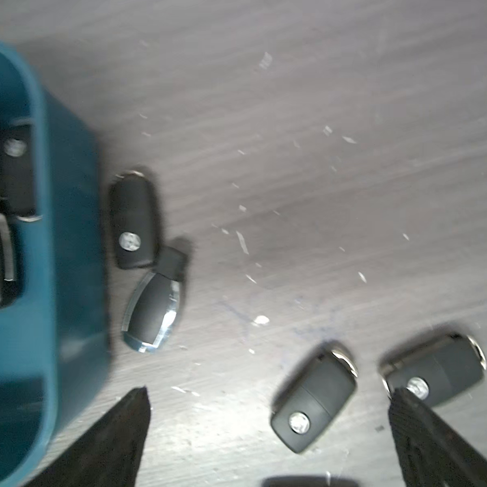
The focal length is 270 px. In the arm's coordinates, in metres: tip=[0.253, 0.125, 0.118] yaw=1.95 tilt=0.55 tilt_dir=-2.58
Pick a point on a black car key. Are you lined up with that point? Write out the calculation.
Black car key: pixel (317, 394)
Spot straight below the gripper: (296, 330)
Error right in the image ≈ 0.016 m
Error up in the image ≈ -0.036 m
Image right, in the arm's axes = (cos(yaw), sin(yaw)) = (cos(1.95), sin(1.95)) = (-0.370, 0.929)
Image up, in the arm's axes = (-sin(yaw), cos(yaw)) = (-0.929, -0.370)
Move = error right × image right + error up × image up = 0.016 × (-0.370, 0.929) + (-0.036) × (-0.929, -0.370) = (0.028, 0.028) m
New position = tip + move = (0.253, 0.125) + (0.028, 0.028) = (0.281, 0.153) m
Length of the move = √(0.028² + 0.028²) = 0.040 m
Lined up (within 0.02 m)? 0.040 ≥ 0.02, so no
